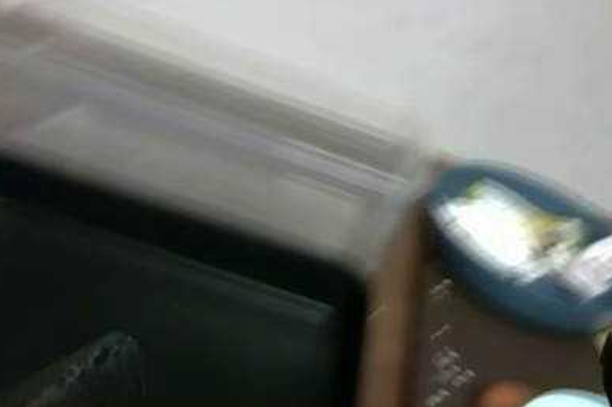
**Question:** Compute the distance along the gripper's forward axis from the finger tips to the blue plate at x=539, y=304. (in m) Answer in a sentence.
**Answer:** The approach depth from the fingertips to the blue plate at x=539, y=304 is about 0.232 m.

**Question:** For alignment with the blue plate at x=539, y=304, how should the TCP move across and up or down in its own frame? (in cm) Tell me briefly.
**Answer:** You'd move 12.8 cm right and 18.2 cm down.

